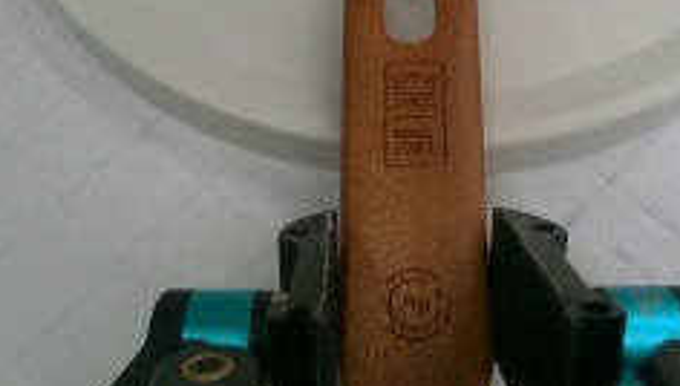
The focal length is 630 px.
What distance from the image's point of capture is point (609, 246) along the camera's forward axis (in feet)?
0.384

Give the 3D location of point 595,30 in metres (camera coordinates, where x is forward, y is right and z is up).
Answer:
(0.122, 0.049, 0.031)

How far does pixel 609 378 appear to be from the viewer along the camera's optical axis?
66 millimetres

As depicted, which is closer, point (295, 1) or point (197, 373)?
point (197, 373)

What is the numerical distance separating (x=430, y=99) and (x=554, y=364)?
0.144 feet

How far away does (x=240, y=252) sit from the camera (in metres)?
0.123

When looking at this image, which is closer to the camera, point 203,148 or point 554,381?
point 554,381

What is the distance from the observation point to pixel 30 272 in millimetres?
124

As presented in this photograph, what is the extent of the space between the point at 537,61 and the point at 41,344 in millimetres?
109

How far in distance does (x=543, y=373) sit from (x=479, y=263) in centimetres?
1.9

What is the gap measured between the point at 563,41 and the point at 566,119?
0.017 meters

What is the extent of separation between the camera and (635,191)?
121 mm

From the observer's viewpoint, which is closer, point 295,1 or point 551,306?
point 551,306

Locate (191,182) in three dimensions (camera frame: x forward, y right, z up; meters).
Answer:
(0.129, -0.030, 0.002)

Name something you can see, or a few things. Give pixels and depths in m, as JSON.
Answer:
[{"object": "wooden spatula", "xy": [416, 257], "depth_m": 0.087}]

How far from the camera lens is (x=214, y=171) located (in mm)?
130

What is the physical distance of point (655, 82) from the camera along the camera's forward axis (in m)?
0.117

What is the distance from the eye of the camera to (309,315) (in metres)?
0.068
